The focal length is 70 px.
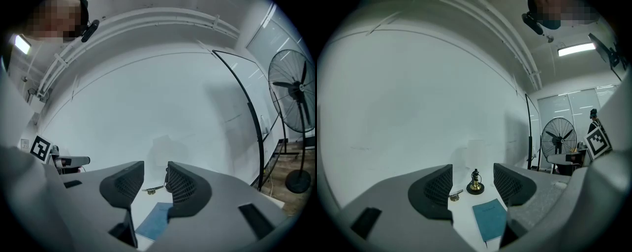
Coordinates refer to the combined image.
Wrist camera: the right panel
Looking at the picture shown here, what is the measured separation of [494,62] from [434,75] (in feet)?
4.485

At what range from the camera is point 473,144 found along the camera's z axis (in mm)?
460

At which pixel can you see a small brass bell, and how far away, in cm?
(475, 185), 44.8 cm

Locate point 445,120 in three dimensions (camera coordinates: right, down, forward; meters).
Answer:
(-0.207, -0.041, 0.497)

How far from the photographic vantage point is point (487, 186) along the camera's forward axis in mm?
495

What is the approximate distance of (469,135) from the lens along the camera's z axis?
609 mm

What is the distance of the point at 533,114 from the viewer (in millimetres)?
1043

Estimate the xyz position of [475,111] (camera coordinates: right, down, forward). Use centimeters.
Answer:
(-0.1, -13.1, 67.2)

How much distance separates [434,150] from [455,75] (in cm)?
63.7

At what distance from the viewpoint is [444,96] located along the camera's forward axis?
503 millimetres

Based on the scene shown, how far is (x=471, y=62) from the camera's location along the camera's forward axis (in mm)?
720

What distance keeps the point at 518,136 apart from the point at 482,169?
98.6 cm

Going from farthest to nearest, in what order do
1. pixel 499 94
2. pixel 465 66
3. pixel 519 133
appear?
pixel 519 133, pixel 499 94, pixel 465 66

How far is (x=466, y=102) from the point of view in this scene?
62.0 cm

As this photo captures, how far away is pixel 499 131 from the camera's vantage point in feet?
2.870

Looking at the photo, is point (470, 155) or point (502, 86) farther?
point (502, 86)

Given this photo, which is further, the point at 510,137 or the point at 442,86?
the point at 510,137

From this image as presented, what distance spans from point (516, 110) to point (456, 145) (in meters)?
1.327
